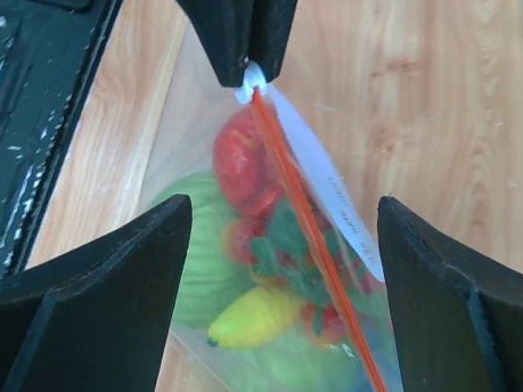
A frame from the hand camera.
the yellow banana located at (x=268, y=309) end-to-end length: 5 cm.
the yellow banana located at (x=268, y=309) breadth: 3 cm.
